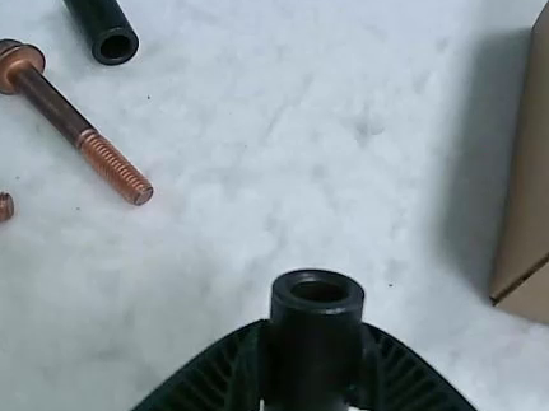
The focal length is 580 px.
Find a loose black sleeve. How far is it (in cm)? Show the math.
Position in the image: (98, 15)
Endpoints: (79, 27), (118, 4)
Size in the image = sqrt((118 - 79)^2 + (27 - 4)^2) = 45 px
Actual size: about 1.7 cm
Distance = focal length * actual size / size in the image = 580 * 1.7 / 45 = 21.9 cm
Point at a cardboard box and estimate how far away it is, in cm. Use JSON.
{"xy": [543, 194], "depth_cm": 18.4}
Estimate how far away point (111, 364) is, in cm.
17.3
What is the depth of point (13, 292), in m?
0.180
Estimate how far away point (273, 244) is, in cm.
19.7
